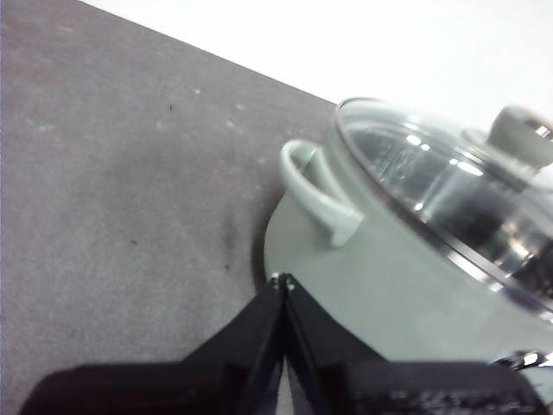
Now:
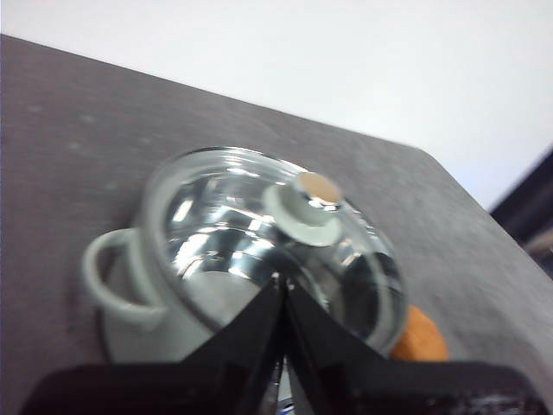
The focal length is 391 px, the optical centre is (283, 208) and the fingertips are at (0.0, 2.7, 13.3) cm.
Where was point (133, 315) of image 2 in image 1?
[329, 211]
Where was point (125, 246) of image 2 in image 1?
[312, 160]
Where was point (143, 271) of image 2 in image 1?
[336, 177]
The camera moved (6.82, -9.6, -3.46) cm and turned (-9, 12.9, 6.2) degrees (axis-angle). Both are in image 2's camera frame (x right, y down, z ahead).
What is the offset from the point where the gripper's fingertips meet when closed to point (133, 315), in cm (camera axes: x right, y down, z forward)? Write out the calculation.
Match in image 1: (329, 211)
Lens distortion: small
Corrected for the turn = (329, 211) rotated by (9, -12.9, -6.2) degrees = (237, 149)
Shift in y = 149 - 315 = -166 px
Pixels from centre = 149 - 208 = -59 px
Depth = (focal length * move down - pixels from centre * move ahead) / shift = (391 * (-9.6) - (-59) * (-3.46)) / (-166) = (-3753.6 - 204.14) / (-166) = -3957.74 / (-166) = 23.8 cm
Right of the camera = (x - centre x) * depth / focal length = (133 - 283) * 23.8 / 391 = -9.1 cm
Down from the camera = (y - centre y) * depth / focal length = (315 - 208) * 23.8 / 391 = 6.5 cm
From the fingertips = (right, down, depth) - fingertips = (-9.1, 6.5, 23.8) - (0.0, 2.7, 13.3) = (-9.1, 3.8, 10.5) cm
Between the fingers? no
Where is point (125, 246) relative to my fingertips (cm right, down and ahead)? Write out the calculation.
Match in image 1: (312, 160)
Lens distortion: small
Corrected for the turn = (312, 160) rotated by (9, -12.9, -6.2) degrees = (214, 97)
Shift in y = 97 - 246 = -149 px
Pixels from centre = 97 - 208 = -111 px
Depth = (focal length * move down - pixels from centre * move ahead) / shift = (391 * (-9.6) - (-111) * (-3.46)) / (-149) = (-3753.6 - 384.06) / (-149) = -4137.66 / (-149) = 27.8 cm
Right of the camera = (x - centre x) * depth / focal length = (125 - 283) * 27.8 / 391 = -11.2 cm
Down from the camera = (y - centre y) * depth / focal length = (246 - 208) * 27.8 / 391 = 2.7 cm
From the fingertips = (right, down, depth) - fingertips = (-11.2, 2.7, 27.8) - (0.0, 2.7, 13.3) = (-11.2, 0.0, 14.5) cm
Between the fingers? no
